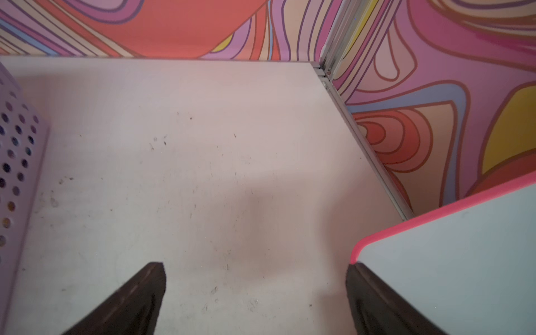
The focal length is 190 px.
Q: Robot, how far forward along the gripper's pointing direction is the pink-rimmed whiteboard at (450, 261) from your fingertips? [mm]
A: 21
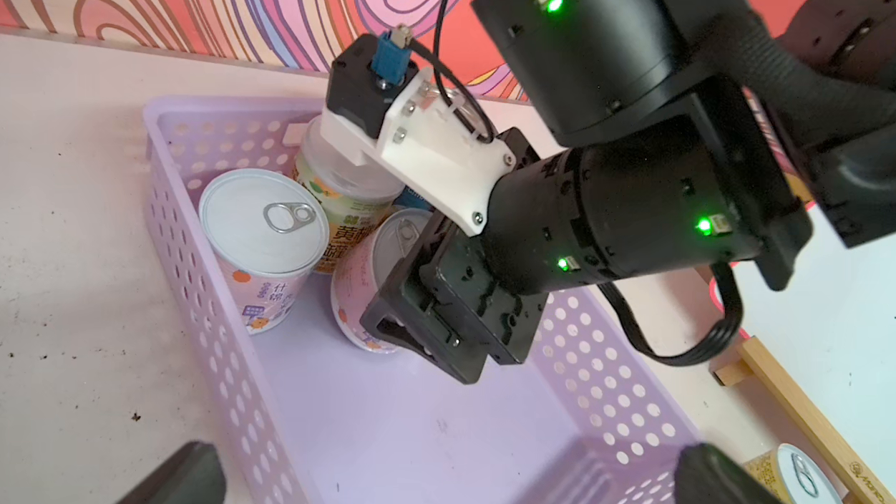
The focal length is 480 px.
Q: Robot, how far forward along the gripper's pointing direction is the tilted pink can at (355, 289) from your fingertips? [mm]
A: 183
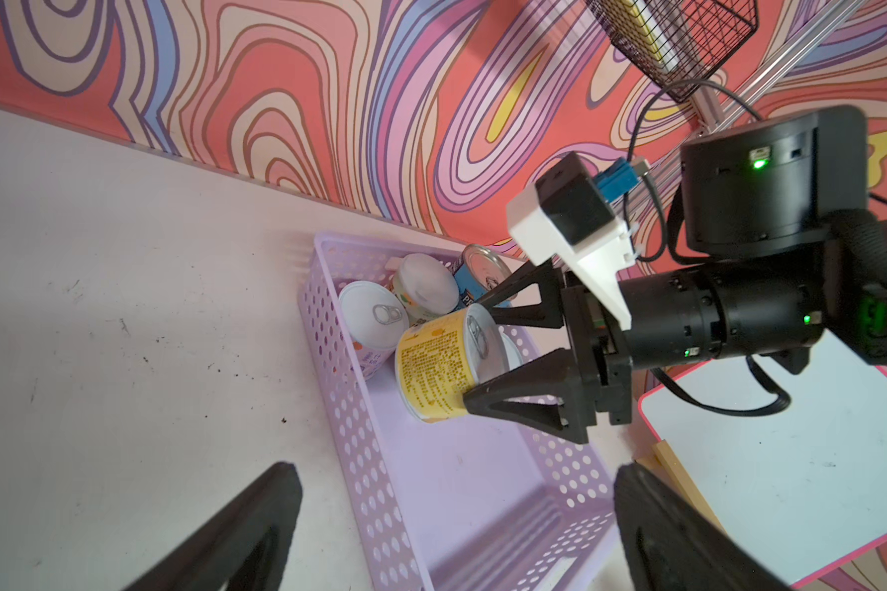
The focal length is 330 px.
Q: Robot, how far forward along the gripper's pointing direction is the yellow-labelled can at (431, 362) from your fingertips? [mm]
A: 133
